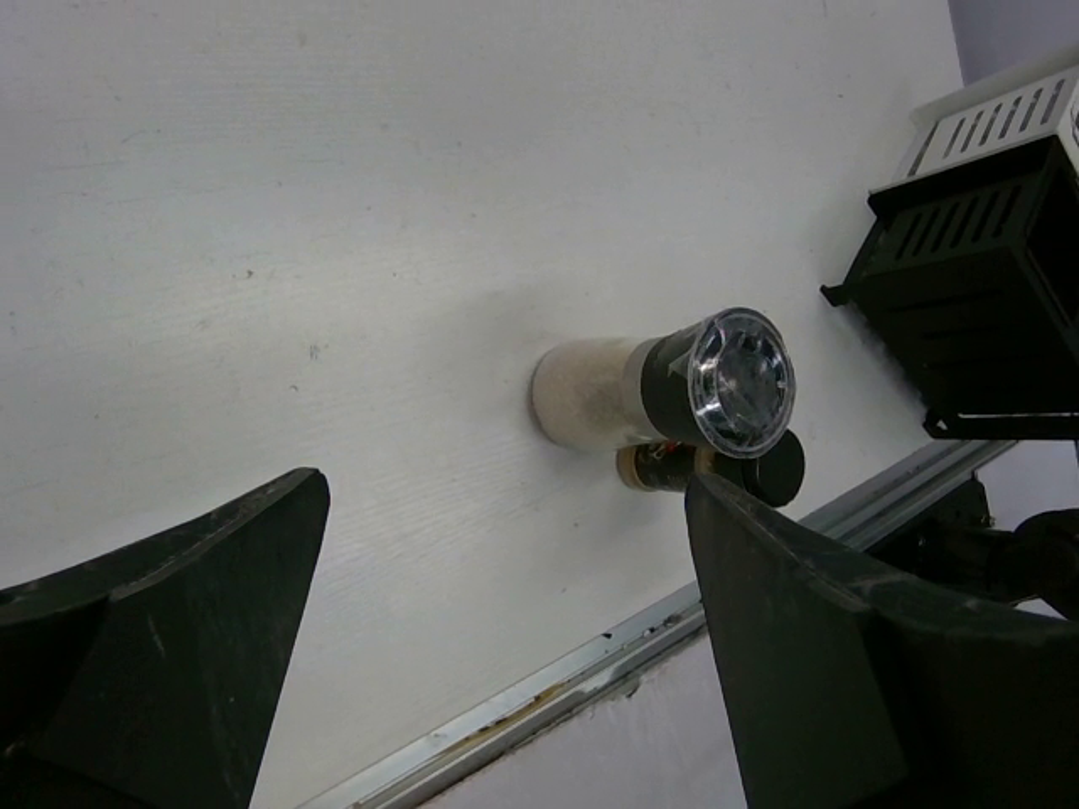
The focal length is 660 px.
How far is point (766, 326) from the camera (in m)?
0.280
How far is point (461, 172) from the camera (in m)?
0.356
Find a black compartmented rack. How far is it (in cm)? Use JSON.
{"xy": [965, 273], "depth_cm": 42.1}
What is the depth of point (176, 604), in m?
0.088
